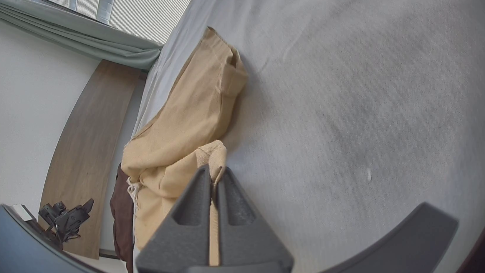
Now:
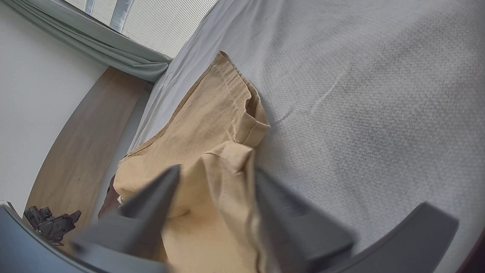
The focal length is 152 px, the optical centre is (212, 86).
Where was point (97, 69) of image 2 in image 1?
[91, 64]
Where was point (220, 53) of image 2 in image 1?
[208, 28]
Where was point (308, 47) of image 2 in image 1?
[280, 9]
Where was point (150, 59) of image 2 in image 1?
[142, 47]
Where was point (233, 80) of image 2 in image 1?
[220, 48]
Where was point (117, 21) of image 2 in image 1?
[102, 15]
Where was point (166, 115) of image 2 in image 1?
[163, 95]
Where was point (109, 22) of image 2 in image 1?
[95, 16]
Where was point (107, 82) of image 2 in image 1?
[102, 75]
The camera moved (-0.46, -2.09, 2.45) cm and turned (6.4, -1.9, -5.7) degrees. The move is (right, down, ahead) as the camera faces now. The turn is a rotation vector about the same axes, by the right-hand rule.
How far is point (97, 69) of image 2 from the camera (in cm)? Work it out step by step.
Same point in image 1: (91, 64)
Lens distortion: too large to triangulate
Depth ≈ 116.9 cm
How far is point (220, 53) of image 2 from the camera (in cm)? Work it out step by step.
Same point in image 1: (208, 28)
Lens distortion: small
Corrected for the turn = (208, 28) rotated by (-6.4, 1.9, 5.7) degrees = (218, 47)
Shift in y = 47 - 53 = -6 px, too small to triangulate
Depth ≈ 28.4 cm
